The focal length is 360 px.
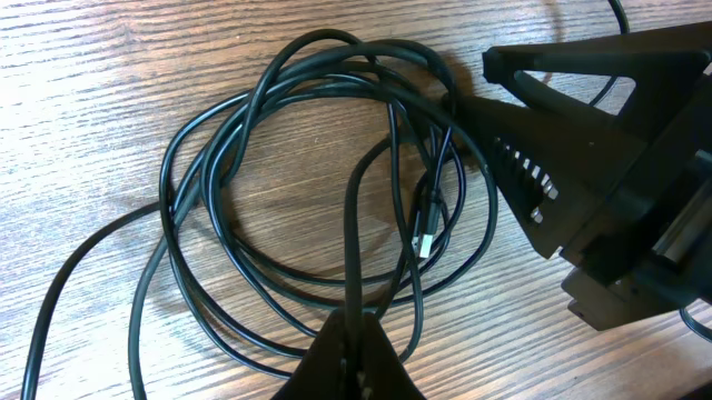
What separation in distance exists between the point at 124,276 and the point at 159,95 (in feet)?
0.260

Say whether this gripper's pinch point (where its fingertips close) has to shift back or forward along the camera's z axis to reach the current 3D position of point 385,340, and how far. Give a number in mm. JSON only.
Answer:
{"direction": "back", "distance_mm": 21}

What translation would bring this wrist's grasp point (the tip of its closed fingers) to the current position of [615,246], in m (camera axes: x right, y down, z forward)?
(0.080, -0.020, 0.013)

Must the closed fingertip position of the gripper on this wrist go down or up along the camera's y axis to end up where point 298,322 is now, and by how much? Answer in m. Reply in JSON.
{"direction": "down", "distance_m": 0.029}

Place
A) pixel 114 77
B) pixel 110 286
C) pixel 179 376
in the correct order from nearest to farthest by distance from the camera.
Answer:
1. pixel 114 77
2. pixel 110 286
3. pixel 179 376

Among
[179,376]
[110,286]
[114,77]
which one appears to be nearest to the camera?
[114,77]

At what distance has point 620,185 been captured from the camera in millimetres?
99

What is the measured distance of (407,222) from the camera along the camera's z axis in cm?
19.0

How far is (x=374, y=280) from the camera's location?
194 millimetres

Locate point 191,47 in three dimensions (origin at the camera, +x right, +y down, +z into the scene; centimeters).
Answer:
(-6.4, -6.0, 13.8)

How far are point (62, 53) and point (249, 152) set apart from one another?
72 millimetres

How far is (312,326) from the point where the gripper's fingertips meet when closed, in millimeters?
105

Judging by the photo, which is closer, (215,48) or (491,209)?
(215,48)

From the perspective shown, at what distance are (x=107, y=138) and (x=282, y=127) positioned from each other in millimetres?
67

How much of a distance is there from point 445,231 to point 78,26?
0.178 meters

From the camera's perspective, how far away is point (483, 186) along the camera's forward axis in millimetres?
201

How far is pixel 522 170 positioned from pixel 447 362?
0.469 feet

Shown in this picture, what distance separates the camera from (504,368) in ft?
0.829

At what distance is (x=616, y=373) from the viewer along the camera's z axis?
302 millimetres

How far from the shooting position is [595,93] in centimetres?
20.7

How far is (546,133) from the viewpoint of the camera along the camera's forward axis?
0.116 meters

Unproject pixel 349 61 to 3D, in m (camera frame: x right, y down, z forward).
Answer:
(-0.003, -0.059, 0.152)

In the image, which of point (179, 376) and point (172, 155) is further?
point (179, 376)

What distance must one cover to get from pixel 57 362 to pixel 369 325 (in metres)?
0.159

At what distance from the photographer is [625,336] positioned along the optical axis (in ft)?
0.951

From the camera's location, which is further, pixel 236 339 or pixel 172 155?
pixel 236 339

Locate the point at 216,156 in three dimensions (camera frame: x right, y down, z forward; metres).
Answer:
(-0.057, -0.018, 0.145)
